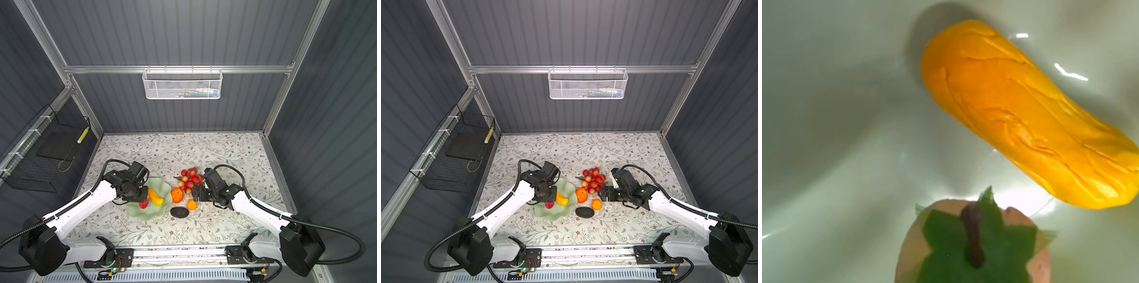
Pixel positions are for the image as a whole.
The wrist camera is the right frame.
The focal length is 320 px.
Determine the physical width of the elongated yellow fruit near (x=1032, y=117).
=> It measures about 3.8 centimeters.
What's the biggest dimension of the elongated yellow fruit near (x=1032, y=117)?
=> Probably 11.6 centimeters.
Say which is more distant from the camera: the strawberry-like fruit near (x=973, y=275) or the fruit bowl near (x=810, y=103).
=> The fruit bowl.
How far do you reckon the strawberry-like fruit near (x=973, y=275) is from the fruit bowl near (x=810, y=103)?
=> Around 9.8 centimeters.
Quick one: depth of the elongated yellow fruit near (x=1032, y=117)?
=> I'd say 14.1 centimeters.
